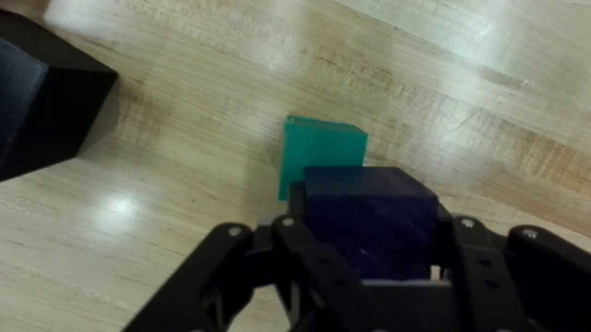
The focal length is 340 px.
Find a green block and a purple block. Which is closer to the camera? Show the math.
Green block: pixel (323, 147), depth ≈ 17.7 cm
Purple block: pixel (371, 234), depth ≈ 13.1 cm
Comparison: 13.1 < 17.7
Closer to the camera: purple block
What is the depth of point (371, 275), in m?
0.13
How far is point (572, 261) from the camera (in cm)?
10.2
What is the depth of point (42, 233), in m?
0.24
